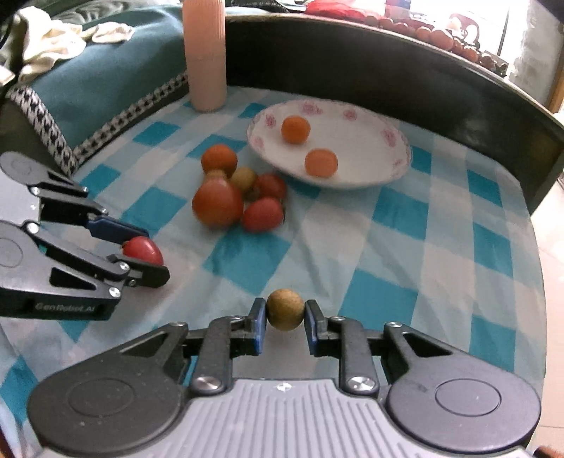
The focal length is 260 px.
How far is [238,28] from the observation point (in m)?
0.317

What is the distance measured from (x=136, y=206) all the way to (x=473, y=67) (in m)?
0.437

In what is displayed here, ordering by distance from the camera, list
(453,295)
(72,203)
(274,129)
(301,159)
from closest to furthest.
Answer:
(72,203), (453,295), (301,159), (274,129)

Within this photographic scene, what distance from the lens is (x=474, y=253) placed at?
0.206m

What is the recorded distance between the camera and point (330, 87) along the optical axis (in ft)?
1.149

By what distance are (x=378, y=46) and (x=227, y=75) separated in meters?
0.279

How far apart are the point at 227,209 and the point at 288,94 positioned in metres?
0.297

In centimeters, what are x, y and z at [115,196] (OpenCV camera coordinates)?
(-18.4, -5.3, 24.2)

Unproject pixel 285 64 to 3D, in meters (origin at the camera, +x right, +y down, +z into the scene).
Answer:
(0.004, -0.289, 0.348)

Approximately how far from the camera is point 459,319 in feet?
0.551

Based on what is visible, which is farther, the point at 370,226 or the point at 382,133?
the point at 382,133

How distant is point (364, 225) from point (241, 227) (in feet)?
0.353

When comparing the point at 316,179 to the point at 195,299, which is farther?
the point at 316,179

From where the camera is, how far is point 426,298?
0.181m

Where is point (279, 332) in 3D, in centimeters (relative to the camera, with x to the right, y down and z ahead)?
(-0.3, 5.8, 16.8)

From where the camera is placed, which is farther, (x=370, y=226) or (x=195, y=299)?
(x=370, y=226)

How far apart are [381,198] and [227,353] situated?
22.4 centimetres

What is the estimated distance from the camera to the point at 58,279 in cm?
9.0

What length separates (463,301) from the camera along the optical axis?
0.178 metres

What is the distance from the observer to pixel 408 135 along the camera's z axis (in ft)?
1.053

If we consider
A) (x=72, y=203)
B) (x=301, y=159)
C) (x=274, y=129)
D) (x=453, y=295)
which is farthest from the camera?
(x=274, y=129)

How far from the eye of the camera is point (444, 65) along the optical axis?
0.234 meters

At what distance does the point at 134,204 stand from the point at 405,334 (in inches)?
10.20
